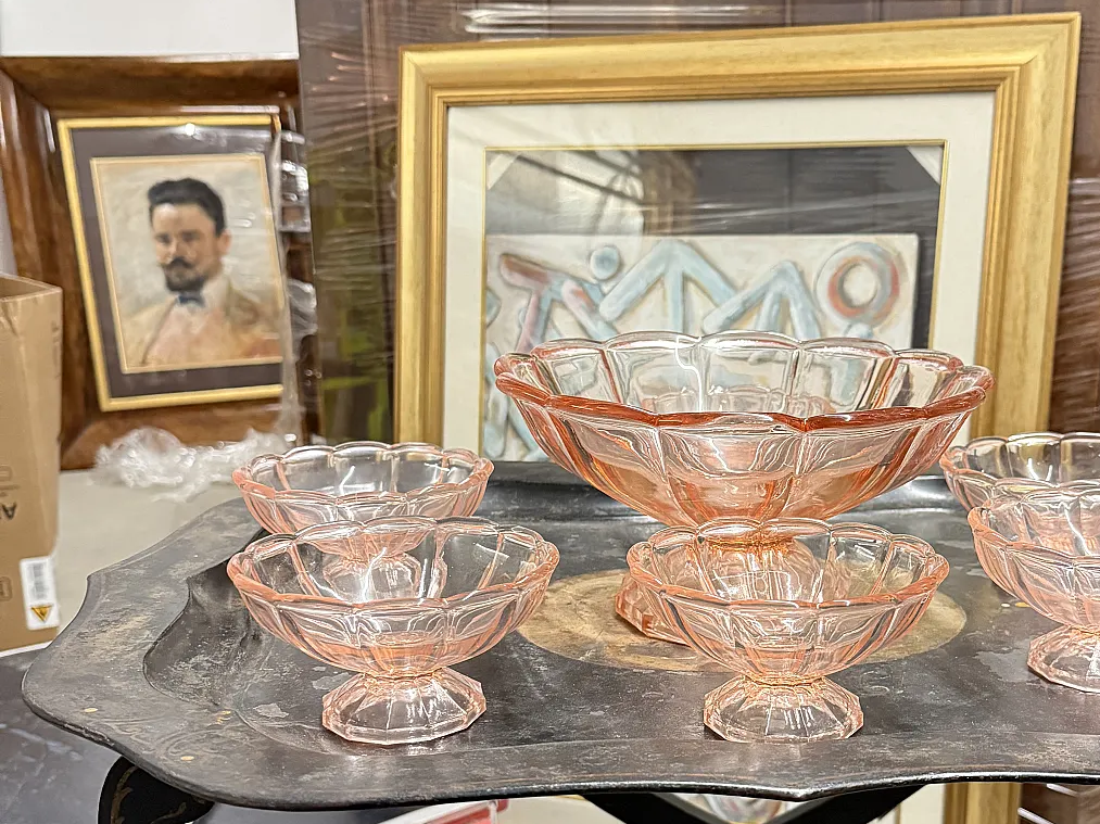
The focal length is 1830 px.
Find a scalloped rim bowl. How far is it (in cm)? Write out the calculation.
Position in the image: (742, 355)
Endpoints: (493, 370), (990, 385)
Size in pixels = √((990 − 493)² + (385 − 370)²) = 497 px
Real size ≈ 24.3 cm
Distance from the camera = focal length × real size ÷ size in pixels = 1830 × 24.3 ÷ 497 = 89.5 cm
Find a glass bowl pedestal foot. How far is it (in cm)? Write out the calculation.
Position in the image: (783, 711)
Endpoints: (705, 709), (862, 713)
Size in pixels = √((862 − 705)² + (713 − 709)²) = 157 px
Real size ≈ 6.1 cm
Distance from the camera = focal length × real size ÷ size in pixels = 1830 × 6.1 ÷ 157 = 71.1 cm
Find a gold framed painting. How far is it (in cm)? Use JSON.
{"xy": [745, 244], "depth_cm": 122.0}
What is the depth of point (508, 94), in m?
1.238
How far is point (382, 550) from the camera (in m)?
0.786
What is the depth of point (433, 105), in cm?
126.0
